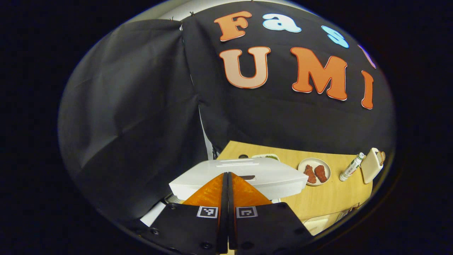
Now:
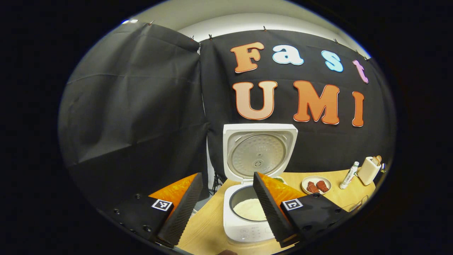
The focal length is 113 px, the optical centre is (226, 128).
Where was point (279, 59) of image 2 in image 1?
[270, 26]
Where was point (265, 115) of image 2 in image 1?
[258, 84]
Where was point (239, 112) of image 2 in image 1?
[229, 81]
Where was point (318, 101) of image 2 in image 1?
[322, 71]
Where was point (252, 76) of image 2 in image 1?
[240, 44]
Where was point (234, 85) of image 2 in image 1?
[221, 54]
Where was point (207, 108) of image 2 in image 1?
[195, 81]
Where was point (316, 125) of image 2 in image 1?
[320, 98]
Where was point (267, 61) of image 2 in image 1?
[256, 27]
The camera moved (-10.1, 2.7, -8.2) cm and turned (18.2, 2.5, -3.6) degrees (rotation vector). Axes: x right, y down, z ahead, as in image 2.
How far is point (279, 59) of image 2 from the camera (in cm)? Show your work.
Same point in image 1: (270, 26)
Lens distortion: too large to triangulate
Depth by eye ≈ 62.3 cm
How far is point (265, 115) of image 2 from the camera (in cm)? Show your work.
Same point in image 1: (258, 84)
Lens distortion: too large to triangulate
Depth by eye ≈ 77.5 cm
